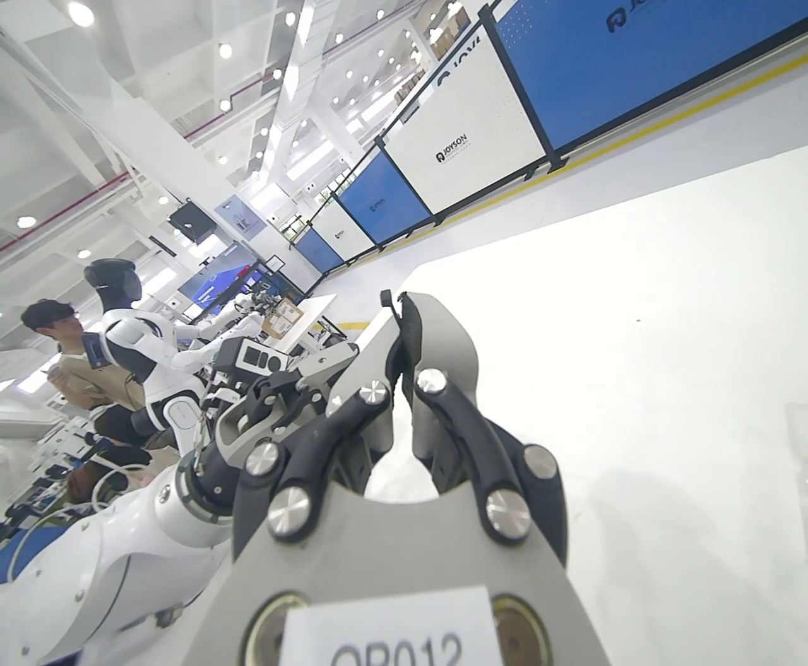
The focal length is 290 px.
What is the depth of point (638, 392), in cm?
22.5
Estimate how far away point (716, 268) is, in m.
0.251
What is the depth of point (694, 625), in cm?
13.7
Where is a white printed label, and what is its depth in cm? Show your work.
Position in the image: (447, 627)
Edge pixels: (285, 626), (493, 626)
Size in the image = 493 - 285 = 208 px
Physical size ~ 3.2 cm
Depth = focal length * physical size / size in the image = 290 * 3.2 / 208 = 4.5 cm
